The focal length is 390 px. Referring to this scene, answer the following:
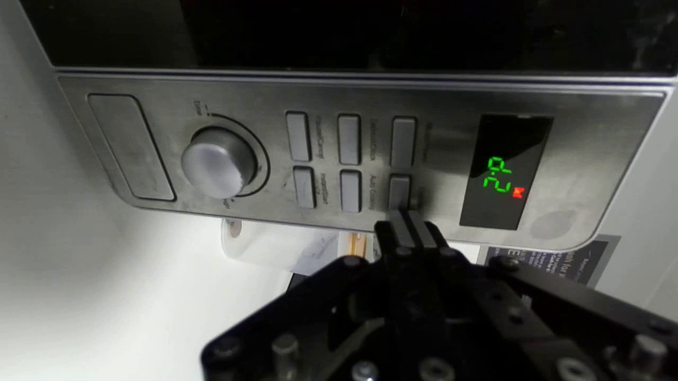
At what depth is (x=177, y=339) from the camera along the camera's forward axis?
0.34 metres

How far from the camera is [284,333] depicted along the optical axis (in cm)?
9.3

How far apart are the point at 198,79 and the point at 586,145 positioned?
0.473ft

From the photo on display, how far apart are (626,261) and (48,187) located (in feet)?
2.90

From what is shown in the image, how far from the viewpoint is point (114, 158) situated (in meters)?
0.19

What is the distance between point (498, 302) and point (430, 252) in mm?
36

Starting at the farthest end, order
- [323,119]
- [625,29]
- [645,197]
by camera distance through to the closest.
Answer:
[645,197]
[323,119]
[625,29]

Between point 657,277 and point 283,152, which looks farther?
point 657,277

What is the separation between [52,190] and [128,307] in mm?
111

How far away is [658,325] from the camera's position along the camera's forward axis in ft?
0.30

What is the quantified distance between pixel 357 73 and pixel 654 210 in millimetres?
748

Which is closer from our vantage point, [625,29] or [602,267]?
[625,29]

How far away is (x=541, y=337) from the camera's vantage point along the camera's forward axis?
0.08 meters

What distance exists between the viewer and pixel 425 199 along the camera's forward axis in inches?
6.47

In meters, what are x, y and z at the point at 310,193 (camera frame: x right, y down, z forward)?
(-0.013, 0.001, 0.175)

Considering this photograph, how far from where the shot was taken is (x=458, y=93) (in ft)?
0.44

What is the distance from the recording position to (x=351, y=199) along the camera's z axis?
17.2 cm

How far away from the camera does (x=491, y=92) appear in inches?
5.15

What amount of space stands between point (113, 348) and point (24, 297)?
0.287 ft

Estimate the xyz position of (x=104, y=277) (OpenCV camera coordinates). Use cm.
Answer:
(-14.9, 5.4, 24.7)

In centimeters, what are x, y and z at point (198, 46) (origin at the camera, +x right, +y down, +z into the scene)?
(-5.2, -5.4, 14.3)

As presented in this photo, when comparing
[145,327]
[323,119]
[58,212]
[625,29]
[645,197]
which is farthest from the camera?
[645,197]
